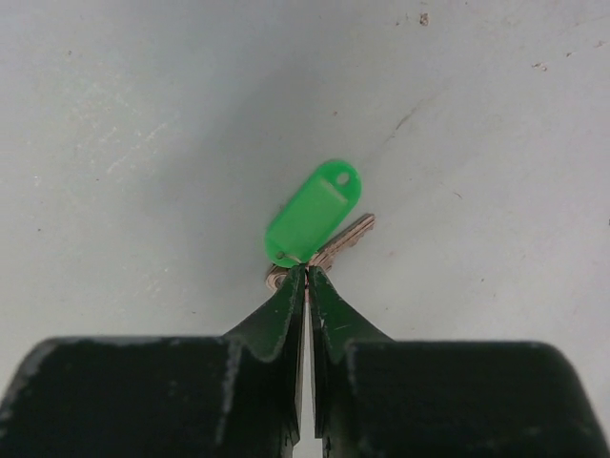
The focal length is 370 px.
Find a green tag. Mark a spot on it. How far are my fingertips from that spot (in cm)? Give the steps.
Where the fingertips would meet: pixel (306, 273), depth ≈ 14.9 cm
Green tag: pixel (329, 195), depth ≈ 14.8 cm
Forward = object depth - fingertip depth = 14.8 - 14.9 = -0.1 cm
Right of the fingertips ≈ 0.9 cm
Down from the fingertips ≈ -3.1 cm
Distance = √(forward² + right² + down²) = √((-0.1)² + 0.9² + (-3.1)²) = 3.2 cm
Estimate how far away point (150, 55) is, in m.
0.117
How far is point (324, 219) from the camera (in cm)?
15.1
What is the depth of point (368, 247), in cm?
16.5
